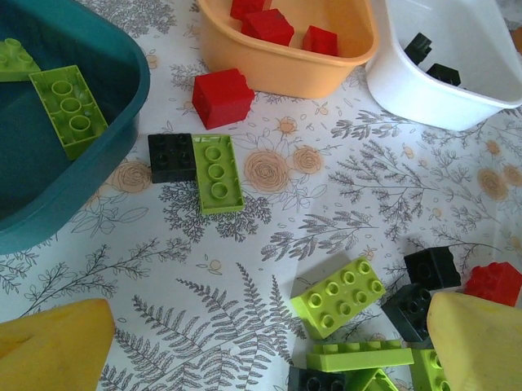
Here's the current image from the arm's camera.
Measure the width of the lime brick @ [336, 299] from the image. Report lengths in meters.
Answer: It measures about 0.030 m.
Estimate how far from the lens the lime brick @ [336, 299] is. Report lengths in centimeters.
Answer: Its depth is about 22.2 cm.
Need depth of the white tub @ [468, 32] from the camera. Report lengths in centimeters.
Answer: It's 40.7 cm away.
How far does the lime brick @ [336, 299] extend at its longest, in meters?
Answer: I'd put the lime brick @ [336, 299] at 0.065 m.
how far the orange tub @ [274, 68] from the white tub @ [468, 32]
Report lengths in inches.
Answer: Roughly 12.3 in.
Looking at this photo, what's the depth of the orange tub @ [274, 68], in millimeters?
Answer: It's roughly 265 mm from the lens.
